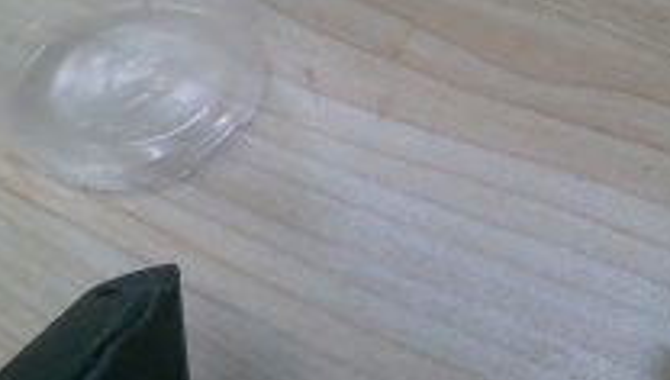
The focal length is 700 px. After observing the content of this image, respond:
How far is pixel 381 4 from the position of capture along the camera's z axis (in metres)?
0.149

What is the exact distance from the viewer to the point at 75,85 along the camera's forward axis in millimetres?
129

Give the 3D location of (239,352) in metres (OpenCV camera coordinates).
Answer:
(-0.015, 0.025, 0.108)

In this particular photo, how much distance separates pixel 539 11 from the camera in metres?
0.145

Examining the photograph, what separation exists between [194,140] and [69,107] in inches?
0.87

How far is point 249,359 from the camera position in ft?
0.352

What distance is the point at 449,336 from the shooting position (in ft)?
0.350

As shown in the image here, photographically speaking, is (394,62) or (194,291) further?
(394,62)

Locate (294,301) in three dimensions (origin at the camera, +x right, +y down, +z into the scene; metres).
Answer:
(-0.006, 0.018, 0.112)

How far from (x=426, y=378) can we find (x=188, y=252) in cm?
4.5

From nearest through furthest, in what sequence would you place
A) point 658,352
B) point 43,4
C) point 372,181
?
point 658,352 → point 372,181 → point 43,4

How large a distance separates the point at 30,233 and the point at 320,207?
49 mm

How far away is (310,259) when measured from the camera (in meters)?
0.116

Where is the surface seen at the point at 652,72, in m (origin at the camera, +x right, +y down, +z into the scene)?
(0.062, -0.023, 0.134)

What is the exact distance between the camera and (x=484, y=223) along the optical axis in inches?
4.63

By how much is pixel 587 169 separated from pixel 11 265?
10.0 cm

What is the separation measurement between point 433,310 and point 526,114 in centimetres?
4.4

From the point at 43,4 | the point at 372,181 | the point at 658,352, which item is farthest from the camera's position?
the point at 43,4

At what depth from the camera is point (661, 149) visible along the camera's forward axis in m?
0.123

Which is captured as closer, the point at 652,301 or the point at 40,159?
the point at 652,301

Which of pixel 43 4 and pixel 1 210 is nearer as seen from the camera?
pixel 1 210

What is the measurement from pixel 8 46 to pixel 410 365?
0.328ft

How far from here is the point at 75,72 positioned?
132 mm
